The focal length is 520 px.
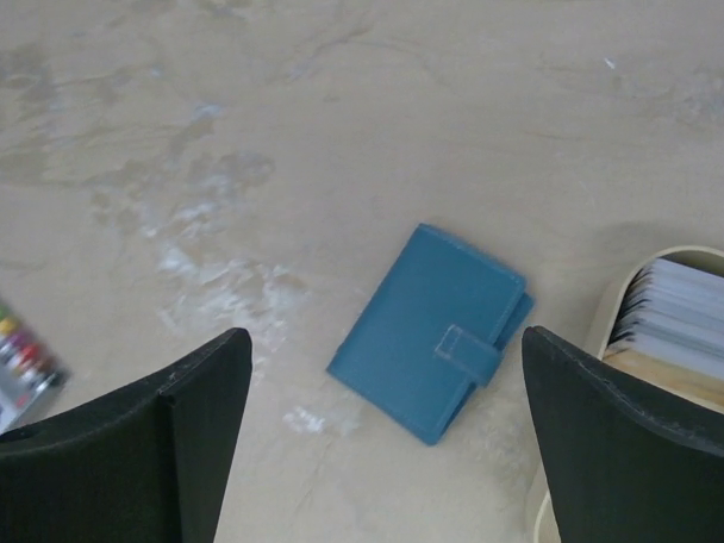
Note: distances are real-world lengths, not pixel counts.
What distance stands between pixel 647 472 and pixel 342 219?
26.2cm

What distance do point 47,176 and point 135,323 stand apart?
122 millimetres

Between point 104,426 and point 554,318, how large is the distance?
262 mm

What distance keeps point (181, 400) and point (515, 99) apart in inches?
11.16

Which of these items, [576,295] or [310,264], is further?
[310,264]

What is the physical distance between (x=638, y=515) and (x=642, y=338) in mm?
176

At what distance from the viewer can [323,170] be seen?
0.33m

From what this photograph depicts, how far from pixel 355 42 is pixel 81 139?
0.644 feet

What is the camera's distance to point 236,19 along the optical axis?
355mm

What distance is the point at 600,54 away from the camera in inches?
12.29

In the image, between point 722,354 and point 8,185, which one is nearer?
point 722,354

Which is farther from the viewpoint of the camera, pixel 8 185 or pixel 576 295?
pixel 8 185

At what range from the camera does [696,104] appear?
0.30 meters

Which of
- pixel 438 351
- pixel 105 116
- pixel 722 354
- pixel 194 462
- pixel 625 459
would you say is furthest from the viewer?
pixel 105 116

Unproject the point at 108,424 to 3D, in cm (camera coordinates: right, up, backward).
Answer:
(-3.9, -2.4, -8.2)

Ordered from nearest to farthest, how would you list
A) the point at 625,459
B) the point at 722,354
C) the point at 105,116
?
1. the point at 625,459
2. the point at 722,354
3. the point at 105,116

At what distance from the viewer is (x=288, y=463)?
30.8cm

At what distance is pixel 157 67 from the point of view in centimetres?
36.0

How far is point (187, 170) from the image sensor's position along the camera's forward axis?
34.5cm

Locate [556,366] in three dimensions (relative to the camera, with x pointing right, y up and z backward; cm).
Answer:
(4.6, -2.2, -11.8)

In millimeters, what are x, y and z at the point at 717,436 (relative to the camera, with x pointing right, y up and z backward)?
(49, -23, -68)

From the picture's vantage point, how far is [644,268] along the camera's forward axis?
9.64 inches

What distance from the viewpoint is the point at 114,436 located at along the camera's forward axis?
7.9 cm
